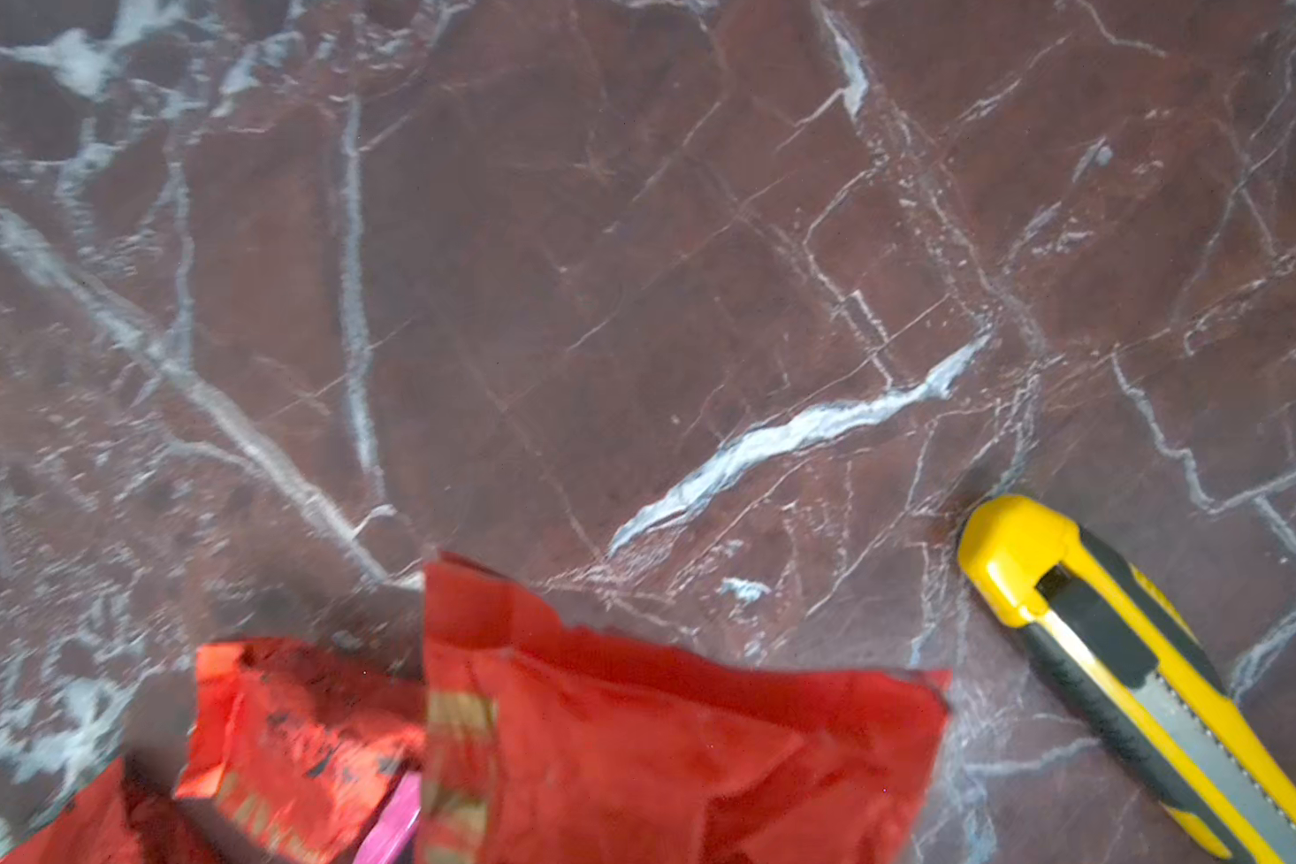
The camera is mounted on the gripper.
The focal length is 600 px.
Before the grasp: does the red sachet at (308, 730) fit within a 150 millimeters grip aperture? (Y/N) Y.
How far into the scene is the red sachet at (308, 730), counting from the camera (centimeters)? 17.0 centimeters.
